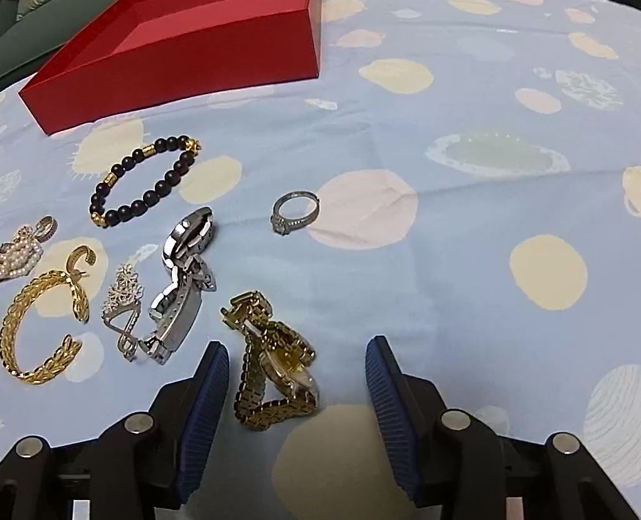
distance the surface at (192, 83) to the surface at (328, 331): 19.5 cm
extra depth of the surface at (192, 83) over the surface at (78, 354): 9.0 cm
the surface at (490, 325) depth from viewpoint: 12.6 cm
distance camera to the surface at (328, 331): 13.5 cm
line length the surface at (365, 5) to the surface at (490, 325): 30.9 cm
